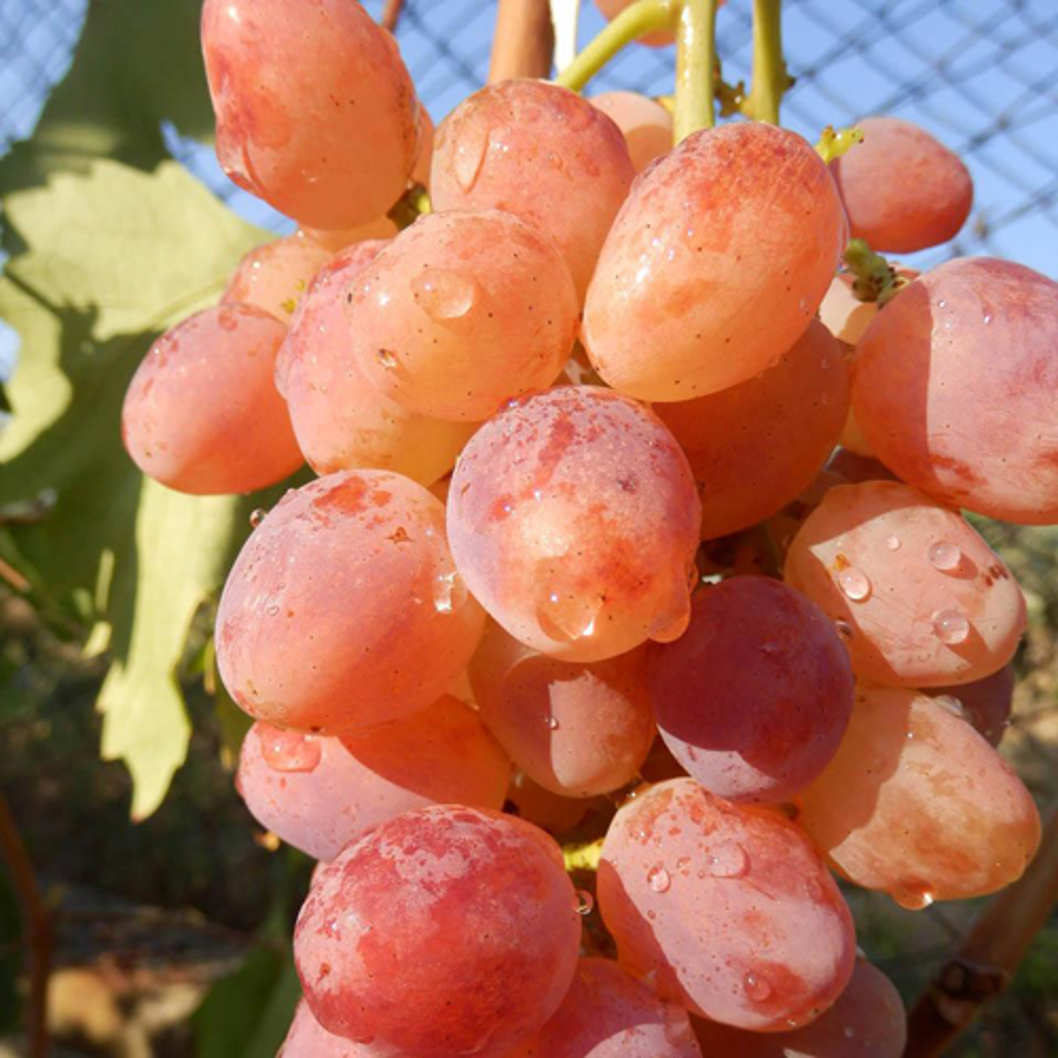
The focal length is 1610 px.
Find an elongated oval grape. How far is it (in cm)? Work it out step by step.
Location: (714, 263)
Edge pixels: (618, 388), (807, 142)
Span in the image = sqrt((807 - 618)^2 + (388 - 142)^2) = 310 px
Actual span ≈ 2.8 cm
Distance = focal length * actual span / span in the image = 1610 * 2.8 / 310 = 14.5 cm
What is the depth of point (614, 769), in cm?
16.4
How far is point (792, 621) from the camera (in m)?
0.15
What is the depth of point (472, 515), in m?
0.14
